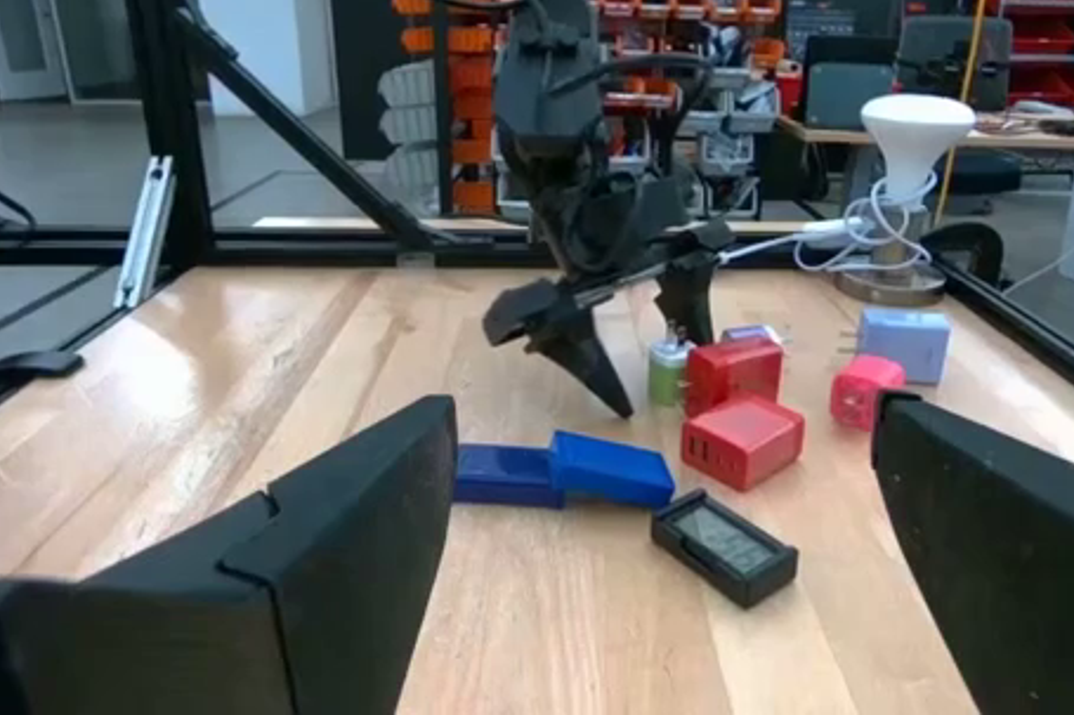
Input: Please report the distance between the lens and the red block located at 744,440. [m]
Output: Roughly 0.409 metres.
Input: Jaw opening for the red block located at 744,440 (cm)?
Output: Roughly 5.7 centimetres.
